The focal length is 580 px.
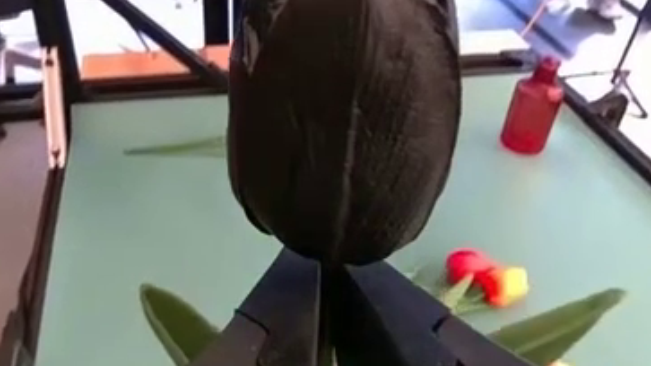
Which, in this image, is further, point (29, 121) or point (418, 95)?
point (29, 121)

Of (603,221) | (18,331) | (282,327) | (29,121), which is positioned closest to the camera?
(282,327)

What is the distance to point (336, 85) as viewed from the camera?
0.271 ft

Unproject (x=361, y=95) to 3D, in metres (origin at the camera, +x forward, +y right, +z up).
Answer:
(0.083, 0.005, 0.012)

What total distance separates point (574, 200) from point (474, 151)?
5.40 inches

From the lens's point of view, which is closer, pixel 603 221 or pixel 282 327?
pixel 282 327

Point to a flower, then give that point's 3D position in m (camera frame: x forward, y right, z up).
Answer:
(336, 112), at (0.084, 0.001, 0.010)

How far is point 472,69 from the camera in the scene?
0.965 meters

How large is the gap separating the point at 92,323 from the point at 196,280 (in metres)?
0.107

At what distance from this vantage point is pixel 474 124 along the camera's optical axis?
33.38 inches

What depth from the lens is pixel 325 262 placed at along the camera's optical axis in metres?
0.092

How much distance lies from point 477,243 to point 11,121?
24.77 inches

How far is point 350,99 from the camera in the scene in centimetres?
8.3

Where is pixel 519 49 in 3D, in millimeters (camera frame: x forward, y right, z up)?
(1013, 328, 229)

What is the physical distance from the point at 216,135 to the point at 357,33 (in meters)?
0.705

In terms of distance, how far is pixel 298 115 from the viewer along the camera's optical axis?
8.6 cm

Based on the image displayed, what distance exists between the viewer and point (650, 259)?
66.5 centimetres

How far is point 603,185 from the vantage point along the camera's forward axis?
0.763m
